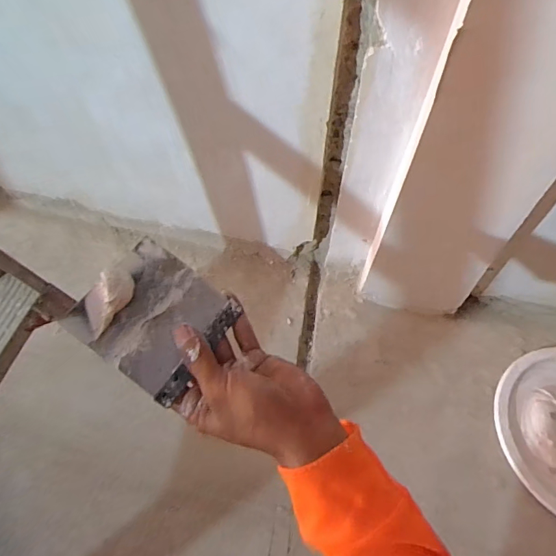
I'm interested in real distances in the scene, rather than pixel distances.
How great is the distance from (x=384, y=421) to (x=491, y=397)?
0.19 meters

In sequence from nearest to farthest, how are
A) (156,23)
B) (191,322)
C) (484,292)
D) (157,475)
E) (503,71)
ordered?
(191,322), (503,71), (156,23), (157,475), (484,292)

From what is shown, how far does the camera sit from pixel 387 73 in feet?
1.62

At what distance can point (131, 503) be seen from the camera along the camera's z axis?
2.206 feet

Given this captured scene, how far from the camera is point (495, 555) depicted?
633 millimetres

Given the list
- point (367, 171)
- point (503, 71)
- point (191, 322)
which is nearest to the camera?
point (191, 322)

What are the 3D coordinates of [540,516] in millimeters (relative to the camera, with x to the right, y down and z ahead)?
(403, 365, 643)

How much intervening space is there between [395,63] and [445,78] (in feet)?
0.24

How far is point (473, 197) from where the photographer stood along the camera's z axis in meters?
0.57

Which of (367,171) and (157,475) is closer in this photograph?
(367,171)

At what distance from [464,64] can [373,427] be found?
0.58 meters

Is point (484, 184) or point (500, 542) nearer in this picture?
point (484, 184)

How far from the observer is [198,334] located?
332 millimetres

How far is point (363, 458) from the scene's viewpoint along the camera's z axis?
304 millimetres

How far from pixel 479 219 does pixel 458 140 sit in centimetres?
15.4

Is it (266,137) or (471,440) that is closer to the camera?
(266,137)

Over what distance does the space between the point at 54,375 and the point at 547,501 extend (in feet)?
2.70

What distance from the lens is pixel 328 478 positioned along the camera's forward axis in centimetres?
29.0

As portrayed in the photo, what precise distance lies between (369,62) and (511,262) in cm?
43.1

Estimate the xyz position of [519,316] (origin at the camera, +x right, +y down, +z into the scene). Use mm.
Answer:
(474, 76, 823)

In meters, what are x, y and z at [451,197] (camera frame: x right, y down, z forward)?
(0.239, -0.111, 0.577)

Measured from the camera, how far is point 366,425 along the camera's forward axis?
2.428ft

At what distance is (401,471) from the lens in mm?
716
